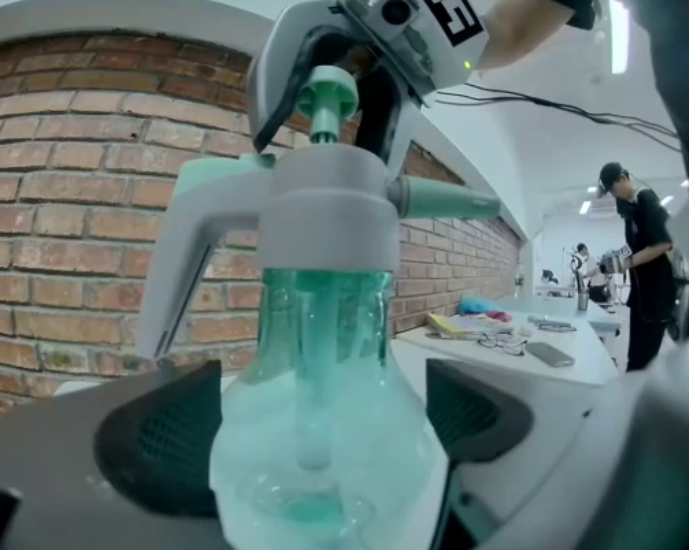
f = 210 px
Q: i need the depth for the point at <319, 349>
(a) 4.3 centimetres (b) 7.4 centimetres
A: b
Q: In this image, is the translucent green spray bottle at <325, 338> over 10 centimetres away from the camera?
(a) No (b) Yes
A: a
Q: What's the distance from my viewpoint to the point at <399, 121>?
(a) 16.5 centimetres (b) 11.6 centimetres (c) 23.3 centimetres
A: b
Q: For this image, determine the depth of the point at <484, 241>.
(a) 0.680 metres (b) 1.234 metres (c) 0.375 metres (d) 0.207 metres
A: b
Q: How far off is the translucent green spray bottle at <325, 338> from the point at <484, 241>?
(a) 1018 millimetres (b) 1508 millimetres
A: b
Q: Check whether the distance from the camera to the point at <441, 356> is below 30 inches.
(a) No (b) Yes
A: b
